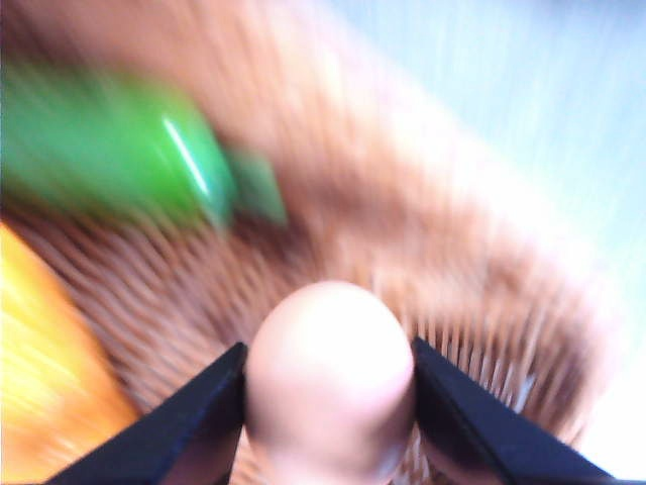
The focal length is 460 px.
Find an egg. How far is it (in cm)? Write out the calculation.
Position in the image: (330, 391)
Endpoints: (246, 383), (413, 383)
Size in the image = 413 - 246 = 167 px
Actual size ≈ 3.8 cm
Distance = focal length · actual size / size in the image = 460 · 3.8 / 167 = 10.5 cm
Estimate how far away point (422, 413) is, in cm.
10.6
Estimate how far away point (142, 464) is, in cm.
7.1
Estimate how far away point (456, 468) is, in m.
0.087
